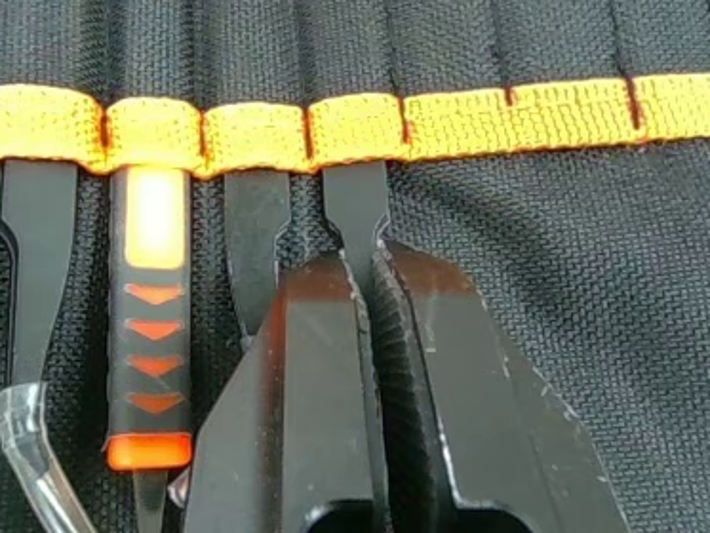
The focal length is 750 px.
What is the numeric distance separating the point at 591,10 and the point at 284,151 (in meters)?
0.053

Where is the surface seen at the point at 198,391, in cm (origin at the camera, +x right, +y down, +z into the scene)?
(-2.0, 1.5, 9.5)

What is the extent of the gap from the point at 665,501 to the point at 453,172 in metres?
0.051

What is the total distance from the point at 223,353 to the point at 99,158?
32 millimetres

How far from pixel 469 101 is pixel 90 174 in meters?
0.056

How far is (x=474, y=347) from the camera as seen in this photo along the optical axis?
0.238 feet

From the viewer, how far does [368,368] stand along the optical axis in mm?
71

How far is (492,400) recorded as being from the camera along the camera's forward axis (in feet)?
0.223

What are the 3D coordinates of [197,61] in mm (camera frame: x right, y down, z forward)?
(-24, -31, 111)

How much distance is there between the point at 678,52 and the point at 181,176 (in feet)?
0.261

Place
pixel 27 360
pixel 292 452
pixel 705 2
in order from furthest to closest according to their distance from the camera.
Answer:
pixel 705 2 > pixel 27 360 > pixel 292 452

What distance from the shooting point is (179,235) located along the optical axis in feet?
0.332

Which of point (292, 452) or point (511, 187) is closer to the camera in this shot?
point (292, 452)

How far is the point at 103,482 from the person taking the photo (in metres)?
0.091

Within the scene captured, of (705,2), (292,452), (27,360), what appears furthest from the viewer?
(705,2)

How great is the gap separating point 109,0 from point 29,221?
0.125 feet

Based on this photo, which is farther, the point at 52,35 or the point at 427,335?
the point at 52,35

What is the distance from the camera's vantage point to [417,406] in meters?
0.068

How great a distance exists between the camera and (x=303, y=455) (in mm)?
62

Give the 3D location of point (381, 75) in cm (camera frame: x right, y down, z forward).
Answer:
(0.4, -2.9, 11.3)

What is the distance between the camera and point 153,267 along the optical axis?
9.9 centimetres

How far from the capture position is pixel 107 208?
10.2 centimetres
